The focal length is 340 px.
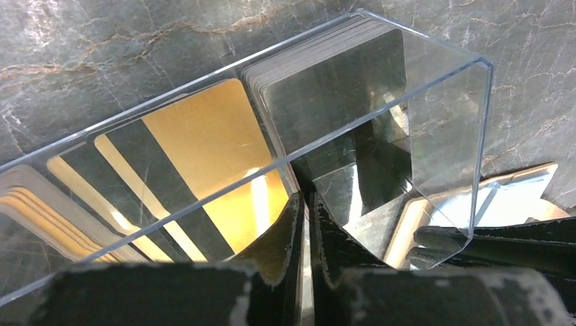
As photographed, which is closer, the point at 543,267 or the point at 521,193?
the point at 543,267

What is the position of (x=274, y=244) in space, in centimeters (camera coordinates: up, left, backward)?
(-2.1, 0.3, -8.9)

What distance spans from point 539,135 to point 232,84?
229 mm

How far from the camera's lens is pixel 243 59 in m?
0.13

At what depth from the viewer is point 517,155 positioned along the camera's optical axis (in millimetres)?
241

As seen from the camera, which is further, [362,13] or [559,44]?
[559,44]

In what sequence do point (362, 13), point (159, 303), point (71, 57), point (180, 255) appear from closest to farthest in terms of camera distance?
point (159, 303)
point (71, 57)
point (362, 13)
point (180, 255)

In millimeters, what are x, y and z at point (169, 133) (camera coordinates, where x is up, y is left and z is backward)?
(11, 46, -136)

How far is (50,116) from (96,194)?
0.109 ft

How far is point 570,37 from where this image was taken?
18.8cm

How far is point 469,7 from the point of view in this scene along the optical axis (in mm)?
151

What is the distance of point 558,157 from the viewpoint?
267mm

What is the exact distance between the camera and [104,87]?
118 millimetres

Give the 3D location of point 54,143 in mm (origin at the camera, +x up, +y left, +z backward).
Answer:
(7, 80, -123)

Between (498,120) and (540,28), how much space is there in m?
0.06

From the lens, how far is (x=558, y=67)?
0.655ft

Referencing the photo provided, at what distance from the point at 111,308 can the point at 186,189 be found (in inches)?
4.78

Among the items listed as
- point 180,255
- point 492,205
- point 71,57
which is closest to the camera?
point 71,57

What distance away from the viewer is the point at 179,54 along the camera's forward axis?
12.0cm

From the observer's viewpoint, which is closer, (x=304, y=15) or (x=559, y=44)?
(x=304, y=15)

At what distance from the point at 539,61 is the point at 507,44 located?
0.04 metres

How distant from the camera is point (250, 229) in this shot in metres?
0.17

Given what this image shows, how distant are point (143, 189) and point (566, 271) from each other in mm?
167
